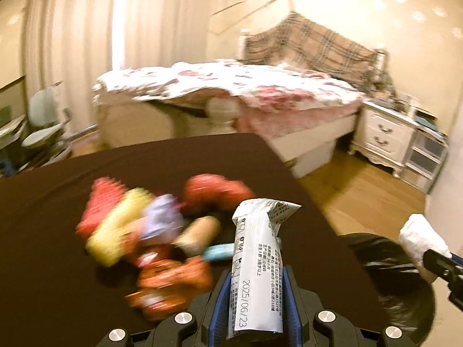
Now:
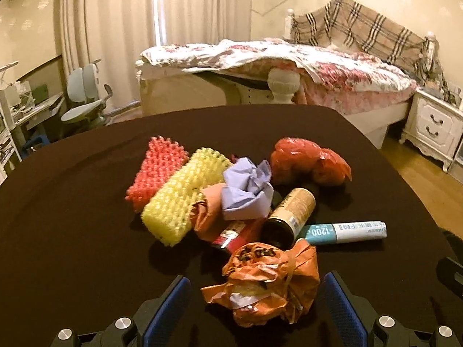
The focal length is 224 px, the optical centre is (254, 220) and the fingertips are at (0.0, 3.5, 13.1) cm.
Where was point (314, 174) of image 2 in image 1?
[220, 203]
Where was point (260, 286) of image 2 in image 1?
[158, 290]
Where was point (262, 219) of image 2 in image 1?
[170, 244]
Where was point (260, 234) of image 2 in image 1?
[170, 254]
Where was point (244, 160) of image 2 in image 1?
[158, 199]
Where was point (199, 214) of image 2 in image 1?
[126, 243]
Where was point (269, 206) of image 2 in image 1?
[178, 233]
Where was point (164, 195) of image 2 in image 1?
[103, 229]
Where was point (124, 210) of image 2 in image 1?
[76, 240]
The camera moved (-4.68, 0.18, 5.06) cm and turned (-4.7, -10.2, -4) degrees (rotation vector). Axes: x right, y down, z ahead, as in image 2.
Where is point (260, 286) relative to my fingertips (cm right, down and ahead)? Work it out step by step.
Match in image 1: (158, 290)
Lens distortion: too large to triangulate
Depth ≈ 10.6 cm
Right of the camera = (x − centre x) × depth / focal length = (260 − 254) × 10.6 / 224 = 0.3 cm
Down from the camera = (y − centre y) × depth / focal length = (286 − 220) × 10.6 / 224 = 3.1 cm
From the fingertips = (right, down, depth) − fingertips = (0.3, 3.1, 10.6) − (0.0, 3.5, 13.1) = (0.3, -0.4, -2.5) cm
Between the fingers? yes
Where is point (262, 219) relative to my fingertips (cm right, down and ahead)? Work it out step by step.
Match in image 1: (170, 244)
Lens distortion: too large to triangulate
Depth ≈ 14.8 cm
Right of the camera = (x − centre x) × depth / focal length = (262 − 254) × 14.8 / 224 = 0.5 cm
Down from the camera = (y − centre y) × depth / focal length = (219 − 220) × 14.8 / 224 = -0.1 cm
From the fingertips = (right, down, depth) − fingertips = (0.5, -0.1, 14.8) − (0.0, 3.5, 13.1) = (0.5, -3.6, 1.7) cm
Between the fingers? no
